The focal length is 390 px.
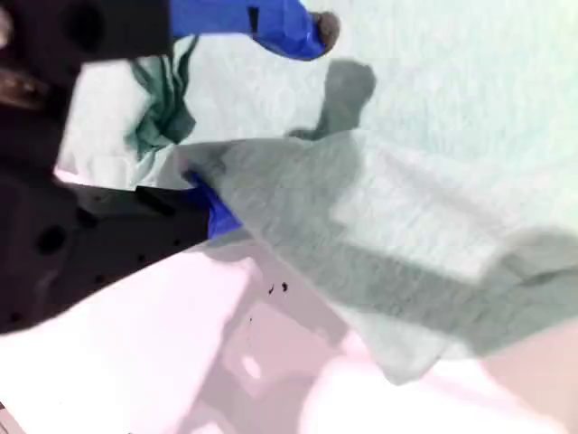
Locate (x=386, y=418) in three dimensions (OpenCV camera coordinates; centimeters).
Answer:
(2.3, 6.9, 12.0)

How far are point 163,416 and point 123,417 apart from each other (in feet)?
0.126

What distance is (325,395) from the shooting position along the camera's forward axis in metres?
0.133

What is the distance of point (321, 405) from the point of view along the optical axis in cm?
13.5

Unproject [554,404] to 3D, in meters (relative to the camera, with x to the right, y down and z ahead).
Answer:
(0.056, 0.049, 0.091)

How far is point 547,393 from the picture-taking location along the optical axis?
0.092 metres

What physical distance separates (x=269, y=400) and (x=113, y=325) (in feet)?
0.397

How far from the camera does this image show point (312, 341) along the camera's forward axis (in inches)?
5.29

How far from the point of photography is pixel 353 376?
12.5 cm

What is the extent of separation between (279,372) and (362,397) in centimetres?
3.6

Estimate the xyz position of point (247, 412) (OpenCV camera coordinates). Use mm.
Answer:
(-25, 91, 160)

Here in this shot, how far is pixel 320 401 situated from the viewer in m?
0.135

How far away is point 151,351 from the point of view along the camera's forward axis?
0.202 meters

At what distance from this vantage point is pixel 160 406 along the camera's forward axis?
200 mm

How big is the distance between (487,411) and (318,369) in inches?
2.12

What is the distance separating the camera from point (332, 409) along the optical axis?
0.132 m
